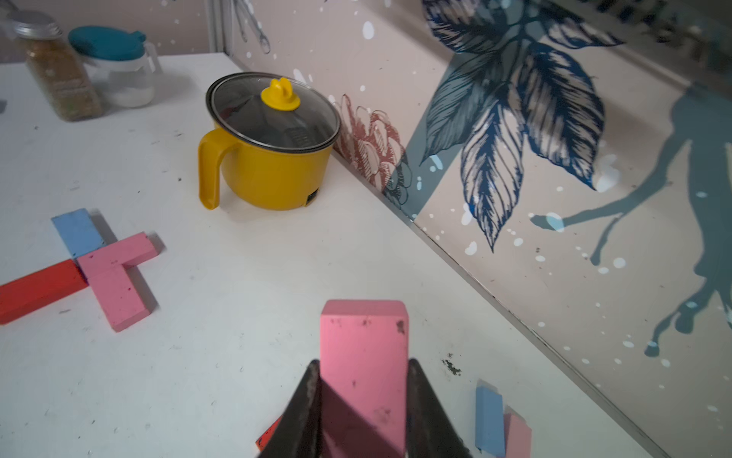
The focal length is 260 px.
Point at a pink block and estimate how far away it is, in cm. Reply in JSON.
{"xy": [364, 328], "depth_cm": 8.3}
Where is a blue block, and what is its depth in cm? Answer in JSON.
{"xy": [82, 239], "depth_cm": 28.0}
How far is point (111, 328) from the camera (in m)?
0.256
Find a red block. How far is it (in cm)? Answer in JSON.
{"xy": [65, 277], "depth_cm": 25.6}
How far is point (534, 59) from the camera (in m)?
0.315
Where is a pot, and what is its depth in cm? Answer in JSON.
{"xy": [268, 145], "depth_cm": 30.2}
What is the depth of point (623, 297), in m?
0.354
